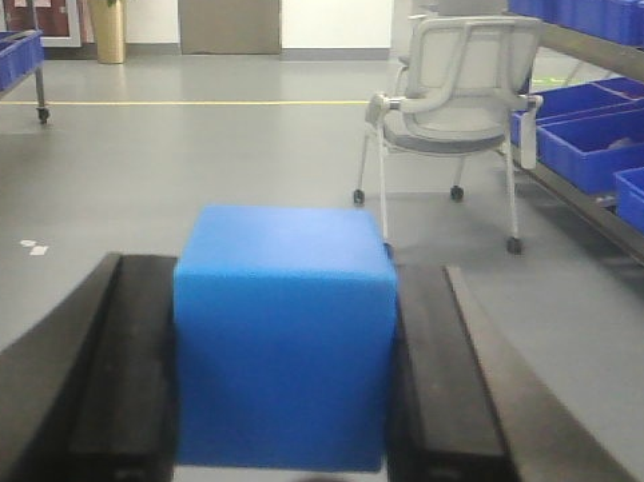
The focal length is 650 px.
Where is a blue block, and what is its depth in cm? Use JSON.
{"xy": [283, 289], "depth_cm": 9.2}
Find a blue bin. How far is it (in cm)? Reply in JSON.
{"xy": [571, 151], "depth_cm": 226.6}
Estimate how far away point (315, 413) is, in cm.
9.7
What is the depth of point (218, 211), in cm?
11.2
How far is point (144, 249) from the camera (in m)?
2.339
